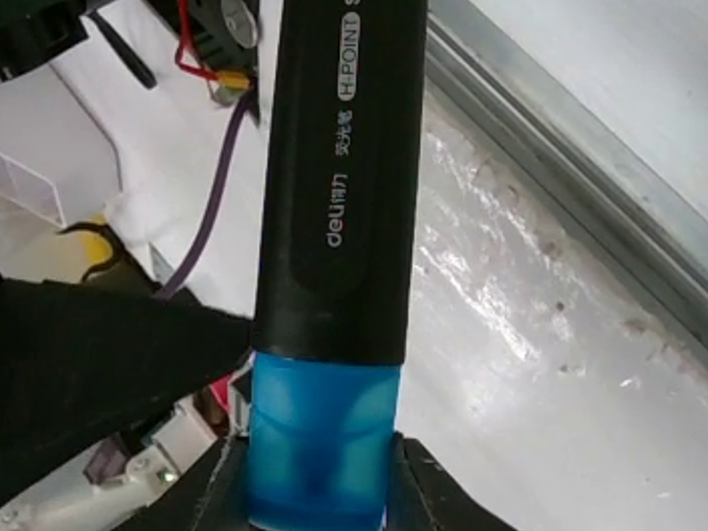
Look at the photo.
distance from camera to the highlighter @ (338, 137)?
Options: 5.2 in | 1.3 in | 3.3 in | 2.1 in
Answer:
5.2 in
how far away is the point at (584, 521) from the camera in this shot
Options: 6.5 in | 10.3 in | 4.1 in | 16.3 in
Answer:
16.3 in
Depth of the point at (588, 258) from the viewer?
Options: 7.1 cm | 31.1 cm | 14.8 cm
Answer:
31.1 cm
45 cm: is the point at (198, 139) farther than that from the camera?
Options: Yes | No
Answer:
Yes
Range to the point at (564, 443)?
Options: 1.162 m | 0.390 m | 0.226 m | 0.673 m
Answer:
0.390 m
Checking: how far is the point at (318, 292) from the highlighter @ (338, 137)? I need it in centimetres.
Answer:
2.6 cm
